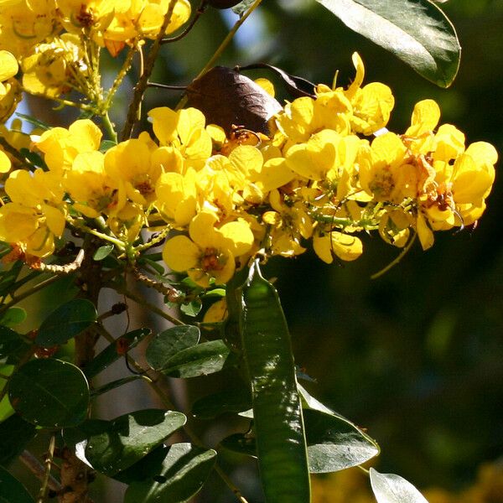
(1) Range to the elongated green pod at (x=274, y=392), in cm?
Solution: 60.1 centimeters
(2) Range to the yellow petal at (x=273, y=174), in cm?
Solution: 60.4 centimeters
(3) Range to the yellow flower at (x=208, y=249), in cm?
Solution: 60.1 centimeters
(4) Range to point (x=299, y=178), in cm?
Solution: 61.2 centimeters
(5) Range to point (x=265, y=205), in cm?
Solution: 61.8 centimeters
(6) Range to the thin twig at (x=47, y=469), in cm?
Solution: 66.8 centimeters
